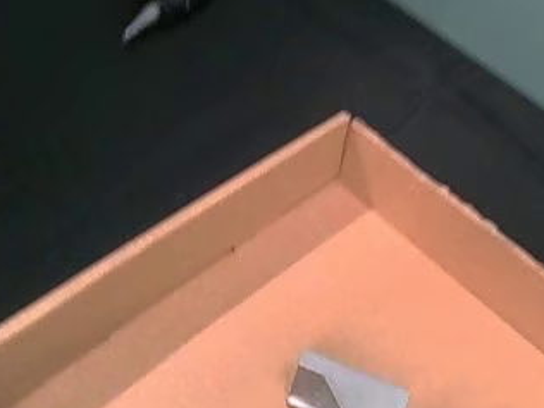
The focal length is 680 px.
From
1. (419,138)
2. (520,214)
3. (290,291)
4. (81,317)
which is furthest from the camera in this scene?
(419,138)

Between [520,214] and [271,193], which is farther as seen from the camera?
[520,214]

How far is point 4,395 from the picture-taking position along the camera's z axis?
0.785ft

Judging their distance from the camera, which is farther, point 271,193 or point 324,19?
point 324,19

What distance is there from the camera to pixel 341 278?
11.52 inches

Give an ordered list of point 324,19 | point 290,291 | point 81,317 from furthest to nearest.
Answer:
point 324,19, point 290,291, point 81,317

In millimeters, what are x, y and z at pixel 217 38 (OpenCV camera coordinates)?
(-29, -92, 387)

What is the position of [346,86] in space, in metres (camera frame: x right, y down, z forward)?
(0.042, -0.064, 0.372)

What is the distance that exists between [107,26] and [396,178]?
0.19m

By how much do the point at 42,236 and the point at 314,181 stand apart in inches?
4.72

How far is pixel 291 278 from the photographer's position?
11.44 inches

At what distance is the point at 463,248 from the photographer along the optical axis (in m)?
0.28

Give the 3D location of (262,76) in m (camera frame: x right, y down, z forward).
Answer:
(-0.004, -0.069, 0.371)

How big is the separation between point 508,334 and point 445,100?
0.474 ft

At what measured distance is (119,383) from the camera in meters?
0.26

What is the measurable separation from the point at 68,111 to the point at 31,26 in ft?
0.22

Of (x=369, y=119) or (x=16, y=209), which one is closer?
(x=16, y=209)

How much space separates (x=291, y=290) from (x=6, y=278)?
0.378 ft

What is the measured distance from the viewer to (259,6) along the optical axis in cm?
40.9

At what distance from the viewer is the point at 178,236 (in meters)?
0.26

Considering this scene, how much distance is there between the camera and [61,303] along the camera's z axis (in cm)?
23.4

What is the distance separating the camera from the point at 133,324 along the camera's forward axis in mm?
271

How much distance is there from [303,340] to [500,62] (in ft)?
1.81
